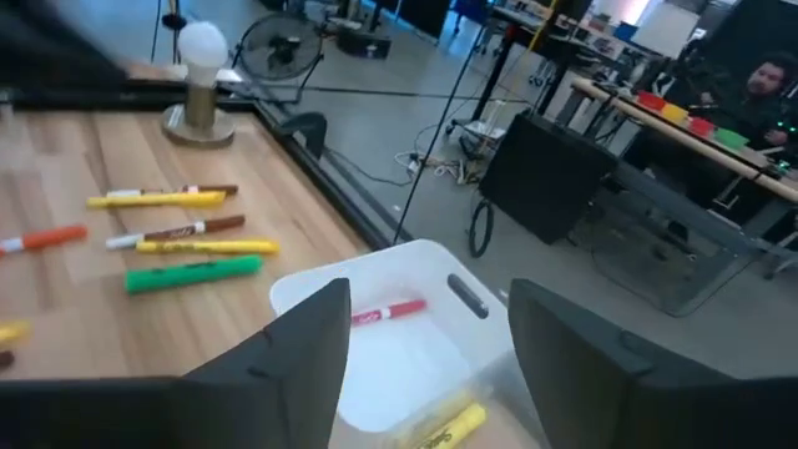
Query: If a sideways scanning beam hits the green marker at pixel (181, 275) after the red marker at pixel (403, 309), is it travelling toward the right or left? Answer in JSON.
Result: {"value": "left"}
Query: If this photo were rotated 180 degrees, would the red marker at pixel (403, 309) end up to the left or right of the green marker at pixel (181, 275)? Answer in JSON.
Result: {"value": "left"}
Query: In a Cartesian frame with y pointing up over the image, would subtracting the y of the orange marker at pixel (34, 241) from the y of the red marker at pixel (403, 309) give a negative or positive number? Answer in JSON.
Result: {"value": "negative"}
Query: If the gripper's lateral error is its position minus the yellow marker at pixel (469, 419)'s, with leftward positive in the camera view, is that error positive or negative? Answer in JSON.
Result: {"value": "positive"}
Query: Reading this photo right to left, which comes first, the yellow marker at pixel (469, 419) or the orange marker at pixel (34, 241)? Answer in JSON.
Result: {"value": "the yellow marker"}
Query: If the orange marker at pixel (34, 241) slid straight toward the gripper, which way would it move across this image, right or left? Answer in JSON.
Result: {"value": "right"}
